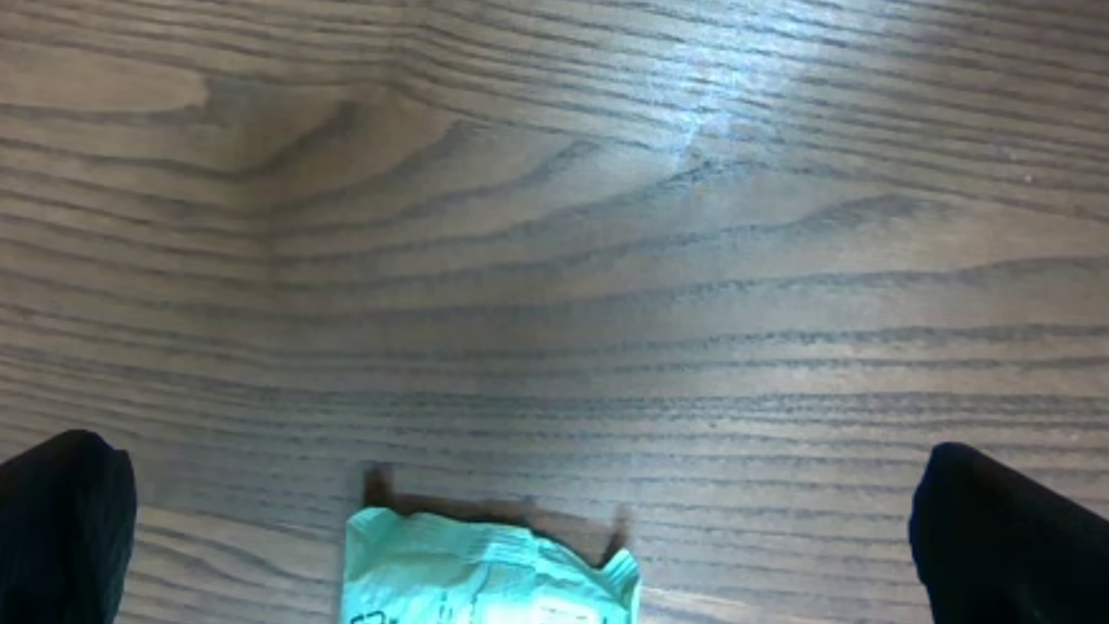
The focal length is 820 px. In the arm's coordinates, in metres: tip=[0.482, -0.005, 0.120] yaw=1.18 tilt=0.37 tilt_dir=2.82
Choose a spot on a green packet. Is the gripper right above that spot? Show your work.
Green packet: at (453, 582)
Going straight down, the gripper lands at: (519, 276)
Error right in the image ≈ -0.016 m
Error up in the image ≈ -0.077 m
Image right, in the arm's axes = (cos(yaw), sin(yaw)) = (cos(1.18), sin(1.18)) = (0.381, 0.925)
Image up, in the arm's axes = (-sin(yaw), cos(yaw)) = (-0.925, 0.381)
Move = error right * image right + error up * image up = -0.016 * (0.381, 0.925) + (-0.077) * (-0.925, 0.381) = (0.065, -0.044) m
Target = tip + move = (0.482, -0.005) + (0.065, -0.044) = (0.547, -0.049) m
Length of the move = sqrt(0.065^2 + (-0.044)^2) = 0.078 m
Lined up (within 0.02 m)? 0.078 >= 0.02, so no
